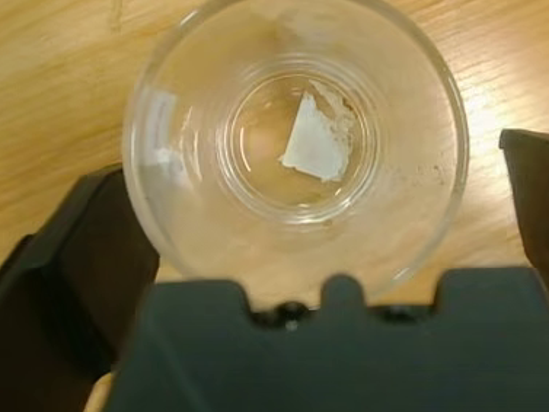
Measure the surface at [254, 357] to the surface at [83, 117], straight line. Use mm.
148 mm.
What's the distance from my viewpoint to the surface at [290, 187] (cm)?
17.1 cm.
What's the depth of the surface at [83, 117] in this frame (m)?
0.171 m.
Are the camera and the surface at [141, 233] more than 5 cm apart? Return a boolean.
True
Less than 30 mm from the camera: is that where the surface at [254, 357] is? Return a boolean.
False
